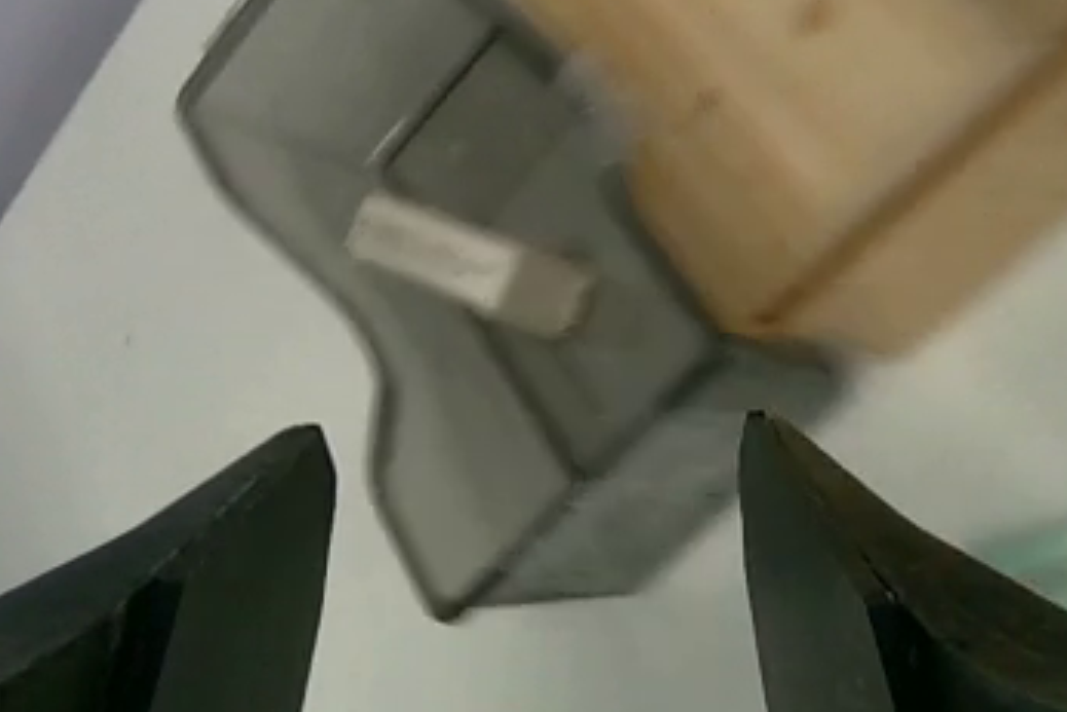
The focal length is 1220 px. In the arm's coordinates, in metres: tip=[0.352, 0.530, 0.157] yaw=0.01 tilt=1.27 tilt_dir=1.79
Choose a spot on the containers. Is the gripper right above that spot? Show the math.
Containers: at (818, 41)
Going straight down, the gripper lands at: (890, 545)
Gap right in the picture ≈ -0.003 m
Gap up in the picture ≈ 0.110 m
Picture right, in the arm's axes = (cos(yaw), sin(yaw)) = (cos(0.01), sin(0.01)) = (1.000, 0.010)
Picture up, in the arm's axes = (-sin(yaw), cos(yaw)) = (-0.010, 1.000)
Move = gap right · picture right + gap up · picture up = -0.003 · (1.000, 0.010) + 0.110 · (-0.010, 1.000) = (-0.004, 0.110) m
Goal = tip + move = (0.352, 0.530) + (-0.004, 0.110) = (0.348, 0.640) m
Distance to move = √((-0.004)² + 0.110²) = 0.110 m
Lined up (within 0.02 m)? 0.110 ≥ 0.02, so no
